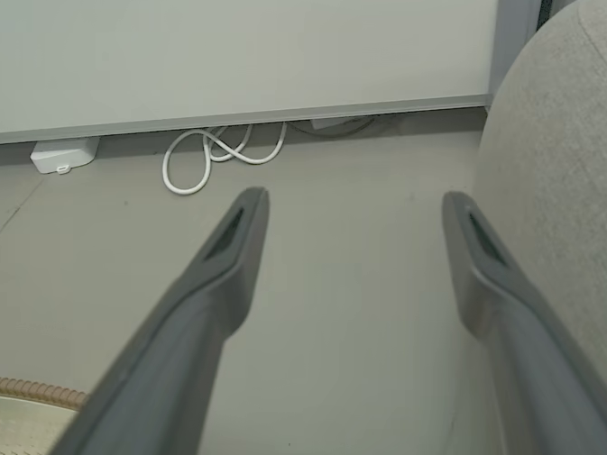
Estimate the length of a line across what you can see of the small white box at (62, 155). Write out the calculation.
Physical span ≈ 10.0 cm
Opposite edges: (31, 158), (95, 153)
Span in pixels = √((95 − 31)² + (158 − 153)²) = 64 px
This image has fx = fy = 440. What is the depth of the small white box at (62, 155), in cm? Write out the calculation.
Distance from the camera = focal length × physical span / span in pixels = 440 × 10.0 / 64 = 68.8 cm
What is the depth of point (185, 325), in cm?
7.1
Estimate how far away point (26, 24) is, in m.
0.567
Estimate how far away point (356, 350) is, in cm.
46.4
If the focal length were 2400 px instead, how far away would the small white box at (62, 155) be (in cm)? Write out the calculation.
Distance from the camera = focal length × physical span / span in pixels = 2400 × 10.0 / 64 = 375.0 cm
